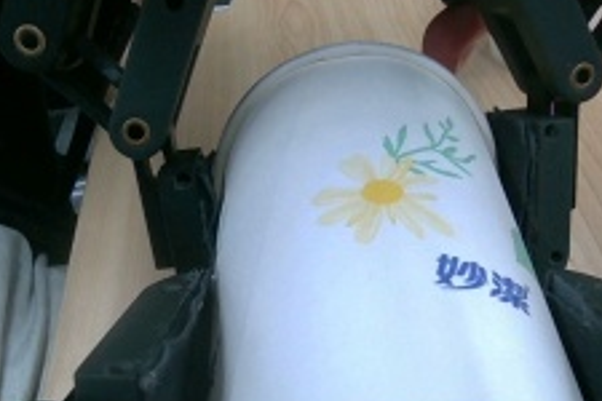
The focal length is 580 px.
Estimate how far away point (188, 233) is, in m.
0.115
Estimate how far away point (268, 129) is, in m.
0.099
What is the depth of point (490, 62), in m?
0.327
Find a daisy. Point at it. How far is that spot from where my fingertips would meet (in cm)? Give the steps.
Where the fingertips would meet: at (376, 314), depth ≈ 11.2 cm
Daisy: at (383, 196), depth ≈ 8.2 cm
Forward = object depth - fingertip depth = 8.2 - 11.2 = -3.0 cm
Right of the fingertips ≈ -0.1 cm
Down from the fingertips ≈ -1.8 cm
Straight-line distance = √(forward² + right² + down²) = √((-3.0)² + (-0.1)² + (-1.8)²) = 3.5 cm
